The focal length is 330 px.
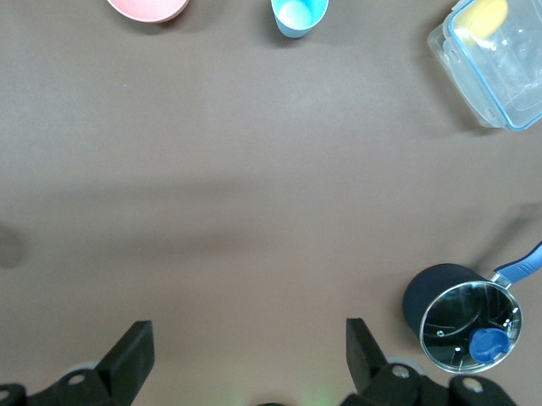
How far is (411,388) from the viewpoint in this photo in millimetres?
96

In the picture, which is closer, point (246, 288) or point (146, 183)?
point (146, 183)

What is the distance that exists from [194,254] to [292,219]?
0.19m

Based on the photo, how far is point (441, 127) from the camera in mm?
550

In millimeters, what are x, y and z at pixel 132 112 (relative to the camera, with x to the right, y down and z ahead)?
(-231, -150, 535)

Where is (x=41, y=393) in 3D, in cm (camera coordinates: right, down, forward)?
(-7.5, 6.1, 10.5)

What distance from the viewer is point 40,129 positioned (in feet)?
1.76

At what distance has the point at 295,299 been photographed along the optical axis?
0.61m

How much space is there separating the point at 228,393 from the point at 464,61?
2.353 feet

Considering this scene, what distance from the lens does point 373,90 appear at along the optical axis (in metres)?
0.54

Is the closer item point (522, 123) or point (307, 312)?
point (522, 123)

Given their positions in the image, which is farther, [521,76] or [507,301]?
[507,301]

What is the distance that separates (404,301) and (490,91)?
0.38m

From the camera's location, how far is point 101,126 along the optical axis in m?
0.54

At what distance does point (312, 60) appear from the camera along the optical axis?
1.716 ft

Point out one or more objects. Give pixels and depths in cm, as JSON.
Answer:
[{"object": "pot", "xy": [465, 327], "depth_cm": 54.4}]

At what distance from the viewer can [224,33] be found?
0.51 meters

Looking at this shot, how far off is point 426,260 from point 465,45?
1.182ft
